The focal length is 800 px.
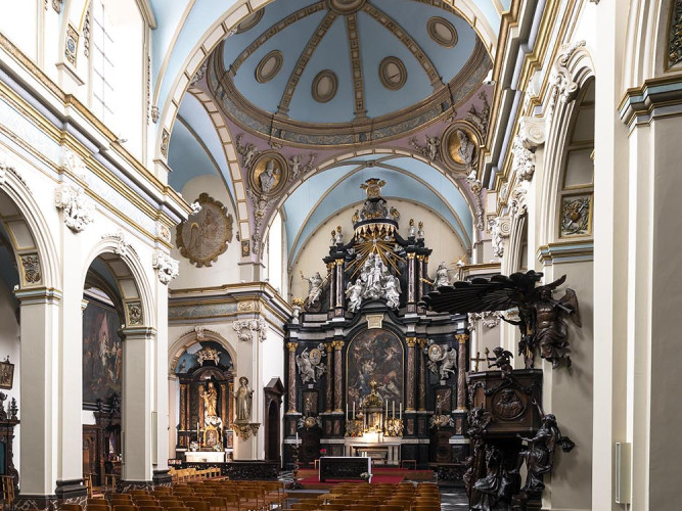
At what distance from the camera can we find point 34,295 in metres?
11.3

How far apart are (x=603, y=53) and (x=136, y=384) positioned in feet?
36.7

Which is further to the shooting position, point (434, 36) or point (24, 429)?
point (434, 36)

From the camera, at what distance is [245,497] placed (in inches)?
510

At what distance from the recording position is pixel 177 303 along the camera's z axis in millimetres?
24886

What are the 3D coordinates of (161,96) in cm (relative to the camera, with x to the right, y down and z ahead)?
(-365, -323, 1590)

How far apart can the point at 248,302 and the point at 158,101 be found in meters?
9.46

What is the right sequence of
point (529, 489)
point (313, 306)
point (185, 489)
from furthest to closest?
point (313, 306), point (185, 489), point (529, 489)

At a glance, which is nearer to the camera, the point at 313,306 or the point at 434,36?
the point at 434,36

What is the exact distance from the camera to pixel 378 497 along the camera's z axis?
12063mm

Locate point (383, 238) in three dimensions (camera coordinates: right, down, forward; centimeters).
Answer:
(152, -61, 2924)

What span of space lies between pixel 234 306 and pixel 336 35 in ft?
28.0

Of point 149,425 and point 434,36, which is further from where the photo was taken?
point 434,36

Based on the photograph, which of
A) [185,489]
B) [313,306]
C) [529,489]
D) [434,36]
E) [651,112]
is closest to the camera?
[651,112]

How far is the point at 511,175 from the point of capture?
1315 centimetres

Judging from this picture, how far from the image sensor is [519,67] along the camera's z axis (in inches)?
437

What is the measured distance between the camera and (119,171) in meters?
13.9

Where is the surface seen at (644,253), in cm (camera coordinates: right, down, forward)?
(200, -1, 552)

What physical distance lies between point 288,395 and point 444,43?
1335 cm

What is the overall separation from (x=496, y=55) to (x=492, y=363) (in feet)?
15.2

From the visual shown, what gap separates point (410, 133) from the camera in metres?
24.5

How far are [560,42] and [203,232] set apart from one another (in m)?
17.9

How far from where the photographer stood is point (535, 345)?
917cm
